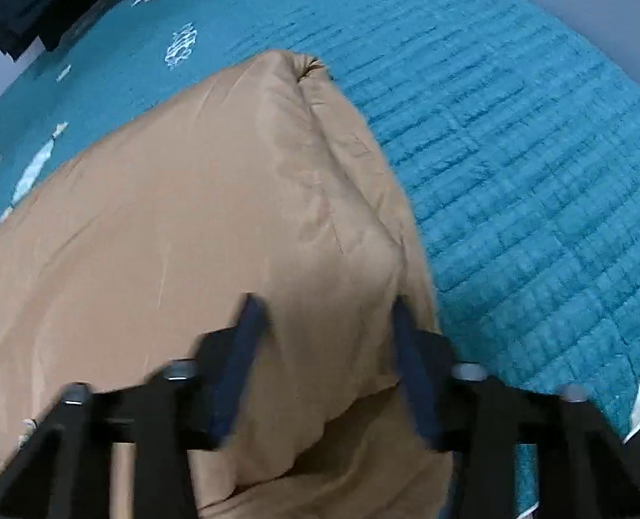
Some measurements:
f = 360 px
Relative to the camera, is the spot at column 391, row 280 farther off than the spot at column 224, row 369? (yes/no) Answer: yes
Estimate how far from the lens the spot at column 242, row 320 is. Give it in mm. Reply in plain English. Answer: The camera is separated from the spot at column 242, row 320 by 107 millimeters.
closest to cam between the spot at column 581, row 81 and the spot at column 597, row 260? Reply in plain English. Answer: Comparing how far the spot at column 581, row 81 and the spot at column 597, row 260 are from the camera, the nearer is the spot at column 597, row 260.
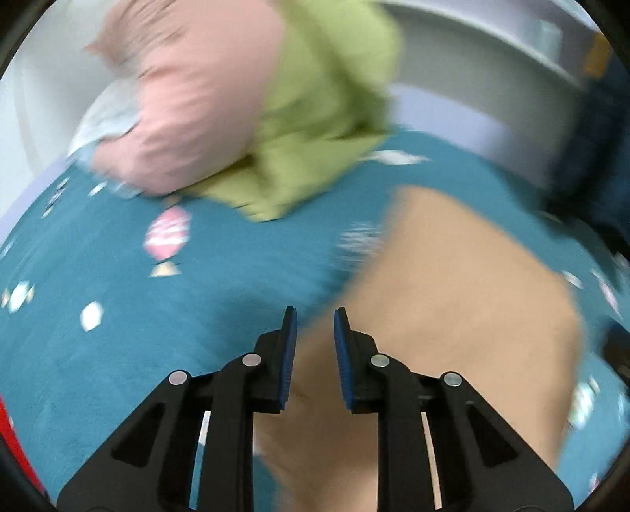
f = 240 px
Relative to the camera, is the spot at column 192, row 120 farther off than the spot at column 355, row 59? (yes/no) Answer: no
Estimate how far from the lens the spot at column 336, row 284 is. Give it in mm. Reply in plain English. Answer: The camera is separated from the spot at column 336, row 284 by 269 millimeters.
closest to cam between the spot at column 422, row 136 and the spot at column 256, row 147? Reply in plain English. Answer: Comparing how far the spot at column 422, row 136 and the spot at column 256, row 147 are from the camera, the nearer is the spot at column 256, row 147.
